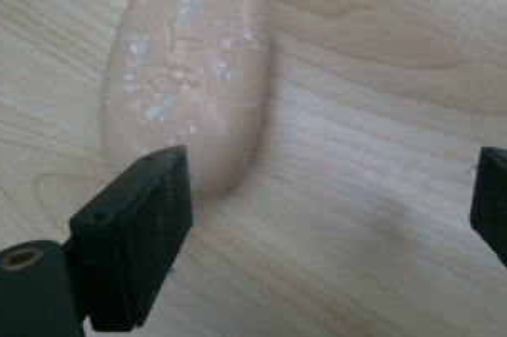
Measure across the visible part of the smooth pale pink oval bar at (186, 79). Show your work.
Actual size ≈ 5.5 cm
Endpoints: (106, 66), (264, 92)
Size in the image = √((264 − 106)² + (92 − 66)²) = 160 px
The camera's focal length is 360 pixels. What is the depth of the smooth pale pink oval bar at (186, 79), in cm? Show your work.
Distance = focal length × actual size / size in the image = 360 × 5.5 / 160 = 12.4 cm
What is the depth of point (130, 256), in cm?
6.5
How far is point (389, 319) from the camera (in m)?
0.126
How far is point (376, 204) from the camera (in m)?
0.136
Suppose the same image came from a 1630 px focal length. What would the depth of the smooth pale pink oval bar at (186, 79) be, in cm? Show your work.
Distance = focal length × actual size / size in the image = 1630 × 5.5 / 160 = 56.0 cm
